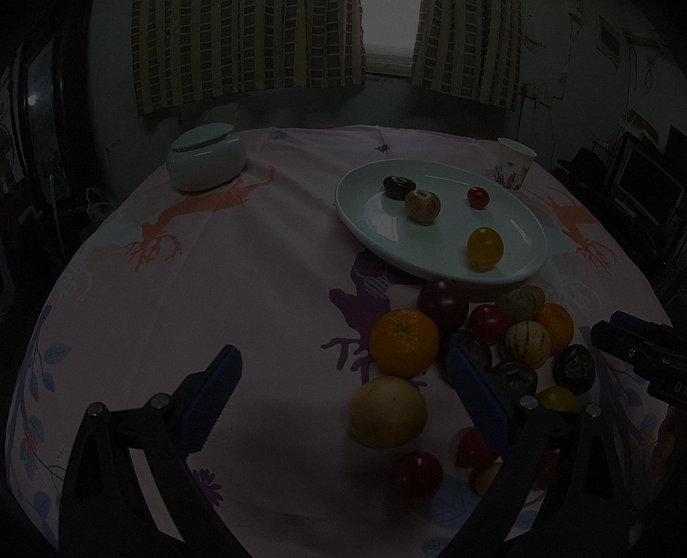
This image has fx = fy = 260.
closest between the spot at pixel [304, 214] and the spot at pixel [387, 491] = The spot at pixel [387, 491]
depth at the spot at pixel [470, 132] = 37 in
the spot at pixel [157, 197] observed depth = 13 in
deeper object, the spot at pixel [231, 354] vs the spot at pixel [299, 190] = The spot at pixel [299, 190]
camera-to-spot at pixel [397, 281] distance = 9 in
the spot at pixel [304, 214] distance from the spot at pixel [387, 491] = 11 in
